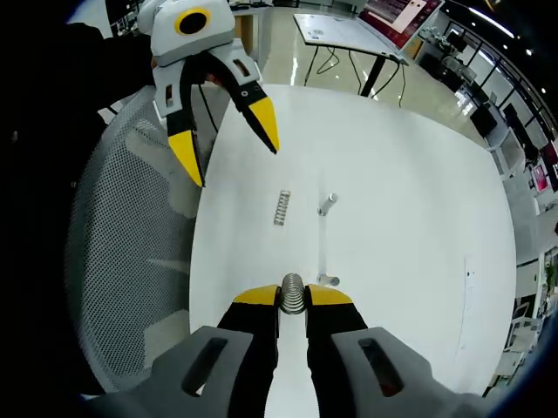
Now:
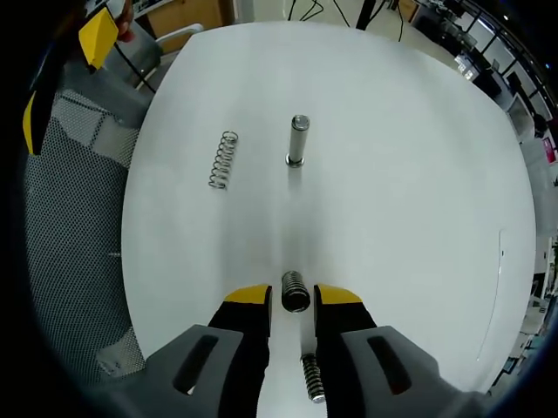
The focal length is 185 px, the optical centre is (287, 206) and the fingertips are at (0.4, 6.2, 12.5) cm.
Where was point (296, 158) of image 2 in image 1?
[324, 211]
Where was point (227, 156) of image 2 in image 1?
[284, 206]
